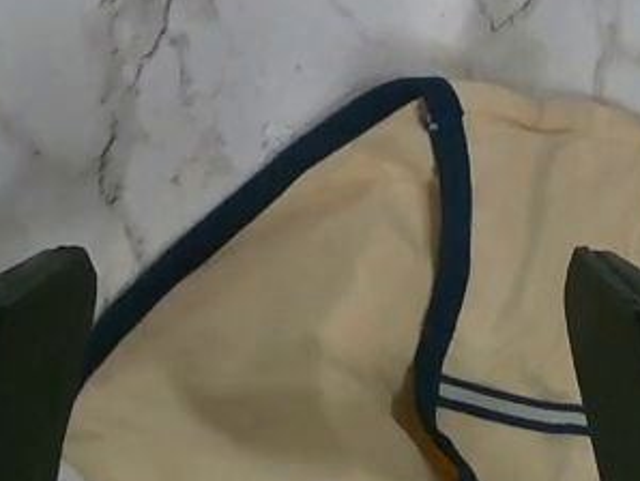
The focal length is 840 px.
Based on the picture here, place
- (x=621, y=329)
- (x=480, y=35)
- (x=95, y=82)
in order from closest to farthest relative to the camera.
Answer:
(x=621, y=329)
(x=95, y=82)
(x=480, y=35)

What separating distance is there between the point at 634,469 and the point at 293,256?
10.5 cm

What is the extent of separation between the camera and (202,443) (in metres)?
0.215

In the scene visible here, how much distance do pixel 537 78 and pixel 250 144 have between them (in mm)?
75

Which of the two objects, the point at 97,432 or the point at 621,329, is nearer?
the point at 621,329

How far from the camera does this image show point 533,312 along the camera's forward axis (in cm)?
23.3

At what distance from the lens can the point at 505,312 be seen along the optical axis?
0.755 ft

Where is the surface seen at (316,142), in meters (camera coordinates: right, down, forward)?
(-0.001, -0.023, 0.196)

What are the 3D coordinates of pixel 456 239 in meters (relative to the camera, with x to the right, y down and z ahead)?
(0.034, 0.000, 0.210)

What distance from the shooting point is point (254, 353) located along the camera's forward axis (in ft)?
0.688

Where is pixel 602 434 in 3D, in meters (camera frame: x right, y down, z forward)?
(0.044, 0.030, 0.130)

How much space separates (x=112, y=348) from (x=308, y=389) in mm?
50

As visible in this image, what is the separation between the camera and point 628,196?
230 mm

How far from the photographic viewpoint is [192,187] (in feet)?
0.628

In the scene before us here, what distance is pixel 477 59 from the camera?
20.1 centimetres

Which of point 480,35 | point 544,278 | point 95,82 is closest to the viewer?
point 95,82

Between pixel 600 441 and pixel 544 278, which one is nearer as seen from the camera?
pixel 600 441

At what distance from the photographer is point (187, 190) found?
7.53 inches

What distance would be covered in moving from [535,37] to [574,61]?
1.4 cm

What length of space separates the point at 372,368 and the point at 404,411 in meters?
0.014

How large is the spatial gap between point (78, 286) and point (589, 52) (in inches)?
5.48

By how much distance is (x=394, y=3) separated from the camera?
7.49 inches

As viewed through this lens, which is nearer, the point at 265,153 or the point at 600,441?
the point at 600,441
